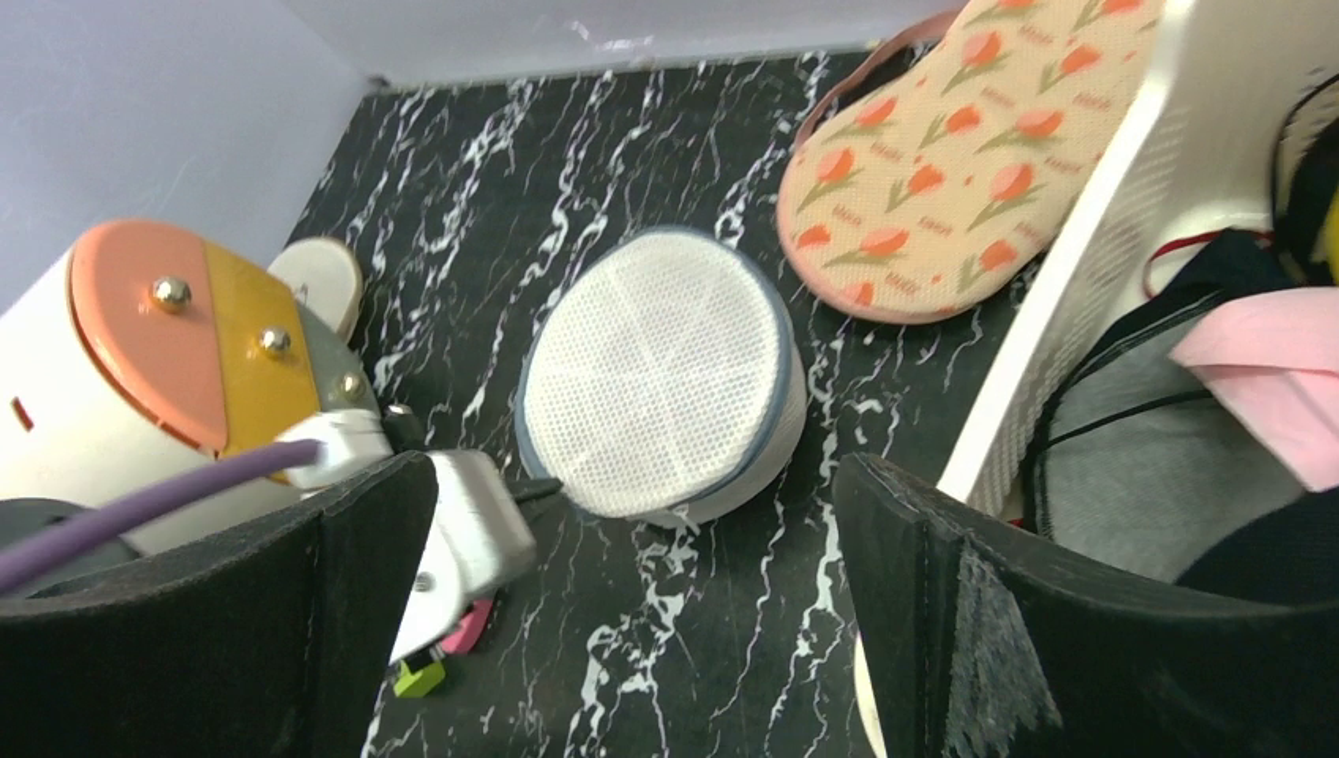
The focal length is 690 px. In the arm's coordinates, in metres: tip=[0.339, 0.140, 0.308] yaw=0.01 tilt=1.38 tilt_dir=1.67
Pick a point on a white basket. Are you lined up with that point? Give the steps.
White basket: pixel (1248, 51)
Where the gripper would land if lowered straight down: (867, 630)
Offset right in the picture ~ 0.213 m
Offset up in the picture ~ 0.199 m
Picture right, in the arm's axes = (cos(yaw), sin(yaw)) = (cos(0.01), sin(0.01)) = (1.000, 0.010)
Picture up, in the arm's axes = (-sin(yaw), cos(yaw)) = (-0.010, 1.000)
Move = offset right * picture right + offset up * picture up = 0.213 * (1.000, 0.010) + 0.199 * (-0.010, 1.000) = (0.211, 0.201) m
Target = tip + move = (0.339, 0.140) + (0.211, 0.201) = (0.550, 0.341) m
Distance to move = sqrt(0.211**2 + 0.201**2) = 0.291 m
Lined up (within 0.02 m)? 0.291 >= 0.02, so no
